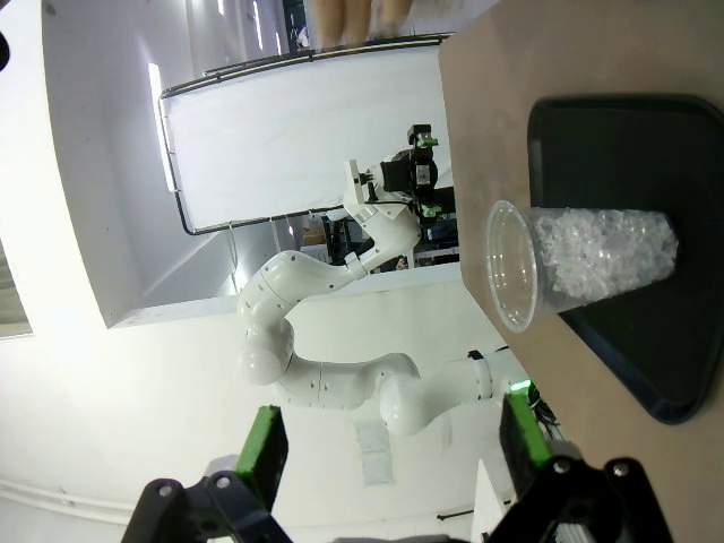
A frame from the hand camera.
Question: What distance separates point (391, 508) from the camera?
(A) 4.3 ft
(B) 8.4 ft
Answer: (B) 8.4 ft

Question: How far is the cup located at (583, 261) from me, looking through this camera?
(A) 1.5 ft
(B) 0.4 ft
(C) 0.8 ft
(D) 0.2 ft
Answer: (C) 0.8 ft

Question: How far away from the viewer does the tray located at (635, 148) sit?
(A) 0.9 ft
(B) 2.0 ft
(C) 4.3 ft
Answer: (A) 0.9 ft

